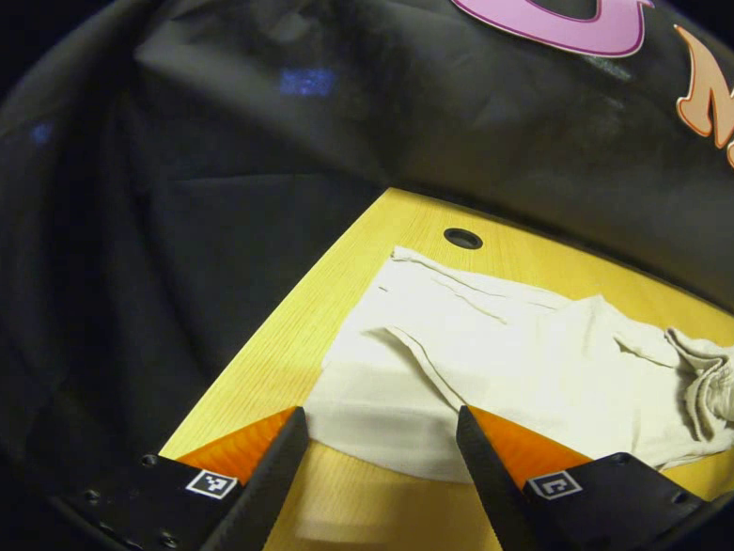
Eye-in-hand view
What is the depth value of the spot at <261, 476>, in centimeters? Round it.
Around 7 cm.

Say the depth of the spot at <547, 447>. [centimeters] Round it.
The camera is 8 cm from the spot at <547, 447>.

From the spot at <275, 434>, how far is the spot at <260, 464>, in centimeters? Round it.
Straight line: 2 cm.

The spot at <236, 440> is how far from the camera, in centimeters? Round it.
Around 9 cm.

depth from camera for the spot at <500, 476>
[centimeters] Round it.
It's about 7 cm away.

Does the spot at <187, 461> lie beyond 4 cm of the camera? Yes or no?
Yes.

